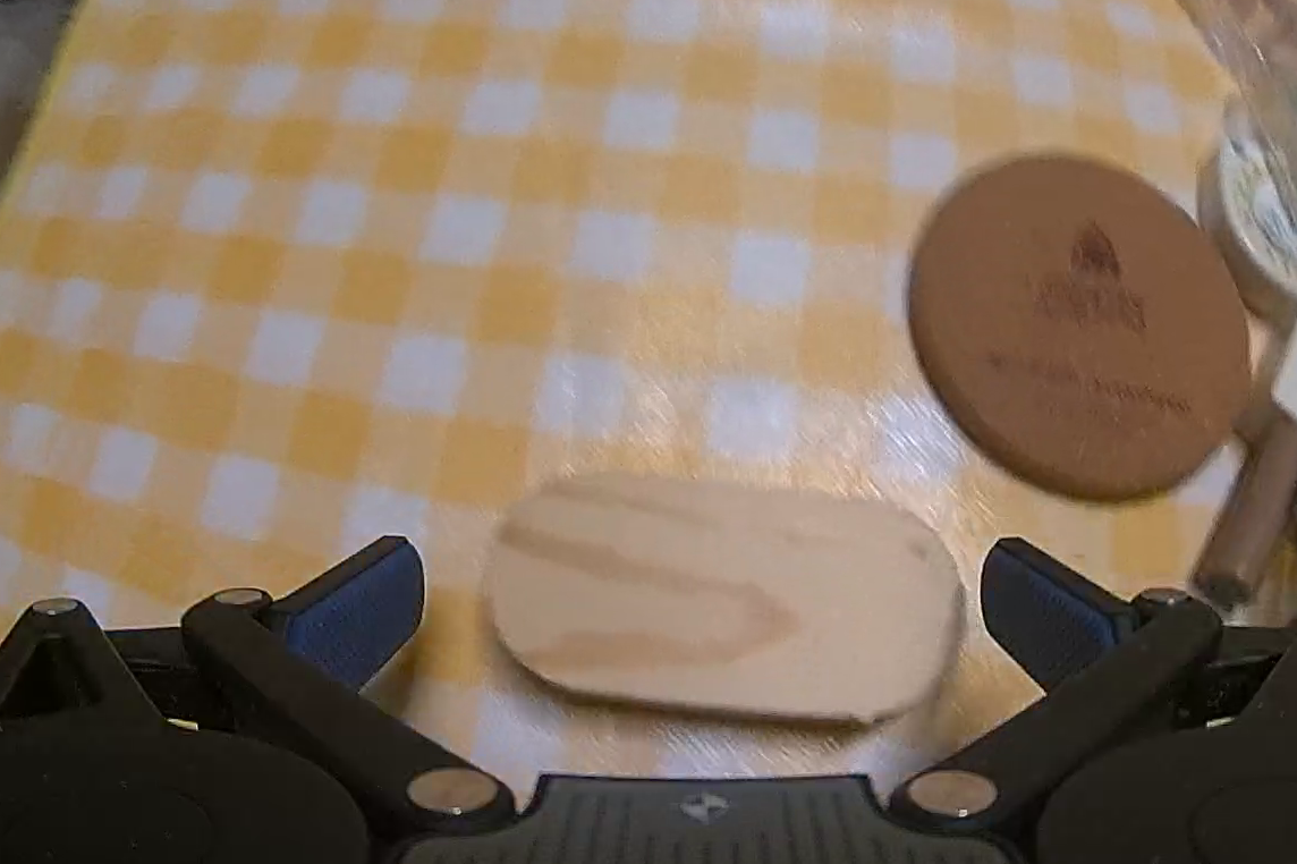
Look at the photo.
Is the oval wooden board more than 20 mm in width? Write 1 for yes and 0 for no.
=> 1
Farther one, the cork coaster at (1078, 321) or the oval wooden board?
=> the cork coaster
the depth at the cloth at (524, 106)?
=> about 228 mm
